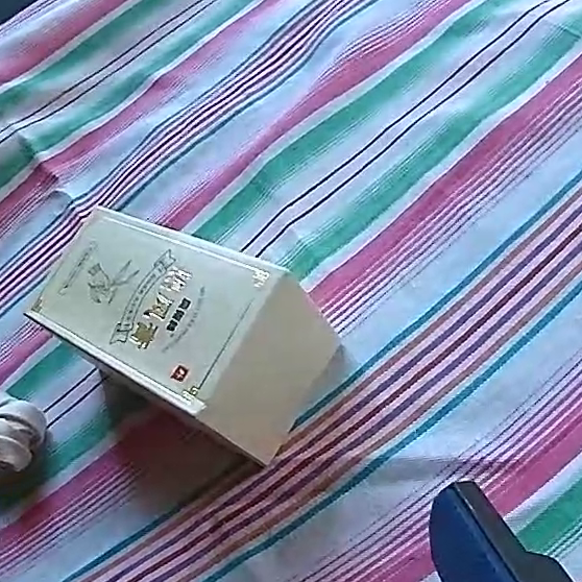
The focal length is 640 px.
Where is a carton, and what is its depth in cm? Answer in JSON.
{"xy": [188, 336], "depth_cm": 19.1}
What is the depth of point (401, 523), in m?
0.180
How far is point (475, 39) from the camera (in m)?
0.253
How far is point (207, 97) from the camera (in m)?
0.321
